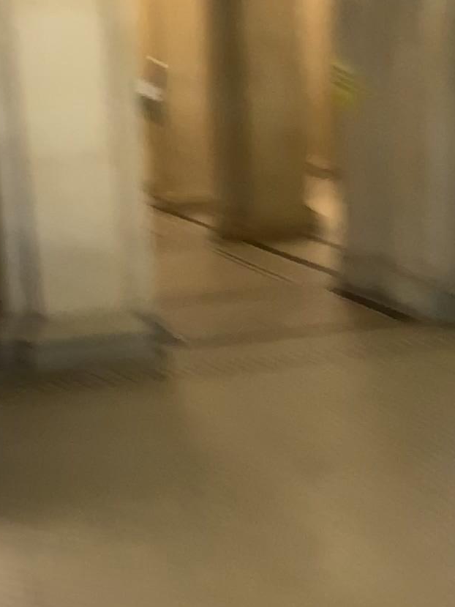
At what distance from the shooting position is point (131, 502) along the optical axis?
425cm

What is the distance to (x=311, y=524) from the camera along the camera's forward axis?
394cm

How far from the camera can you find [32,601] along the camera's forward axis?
11.2 feet

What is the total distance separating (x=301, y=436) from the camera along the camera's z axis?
4.97m
